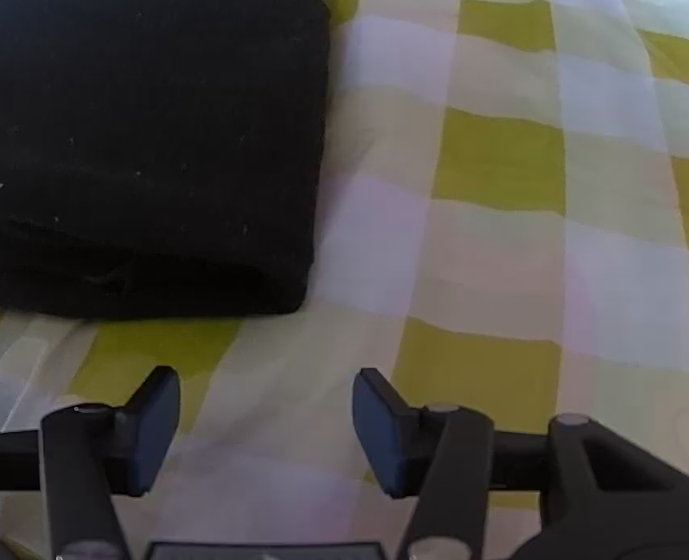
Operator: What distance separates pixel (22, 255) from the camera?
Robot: around 19.8 centimetres
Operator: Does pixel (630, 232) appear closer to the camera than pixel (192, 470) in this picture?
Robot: no
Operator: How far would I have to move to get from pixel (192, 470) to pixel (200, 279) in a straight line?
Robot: around 6.3 centimetres
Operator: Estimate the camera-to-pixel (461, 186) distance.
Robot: around 23.4 centimetres
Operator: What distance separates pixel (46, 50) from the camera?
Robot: around 22.7 centimetres
